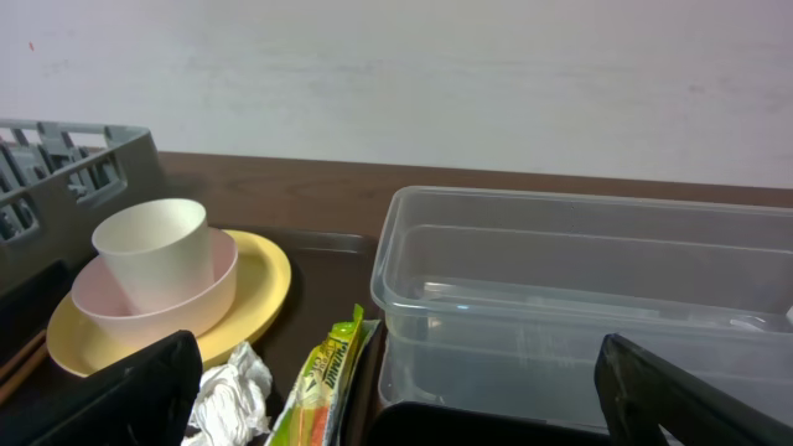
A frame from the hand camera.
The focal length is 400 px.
Someone directly behind the camera, looking where it looks, wants to face the pink bowl at x=133, y=328. Should they turn left or right?
Left
Would shoving the pink bowl at x=133, y=328 leftward bring it closer to the middle of the picture?
No
As the camera sees it, are both 'the gripper isn't right of the cup' and 'the cup isn't left of the gripper' true?
No
